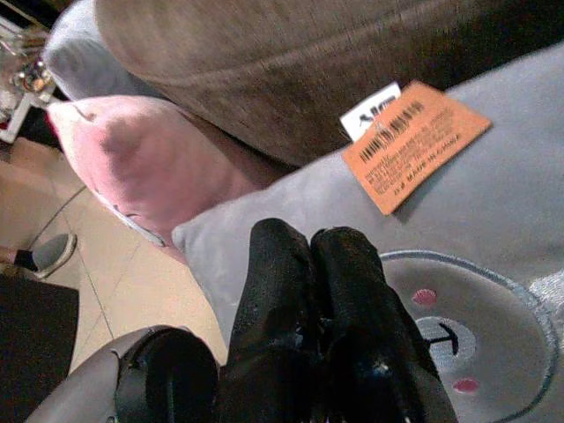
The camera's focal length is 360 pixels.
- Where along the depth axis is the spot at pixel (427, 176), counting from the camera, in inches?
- around 5.1 in
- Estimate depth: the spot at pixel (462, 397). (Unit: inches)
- around 5.3 in
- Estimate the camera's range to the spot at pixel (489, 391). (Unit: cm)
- around 13.2 cm
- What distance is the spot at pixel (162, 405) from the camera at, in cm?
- around 23.5 cm
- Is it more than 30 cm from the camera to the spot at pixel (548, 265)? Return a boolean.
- false
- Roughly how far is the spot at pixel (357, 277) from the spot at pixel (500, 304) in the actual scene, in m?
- around 0.083 m
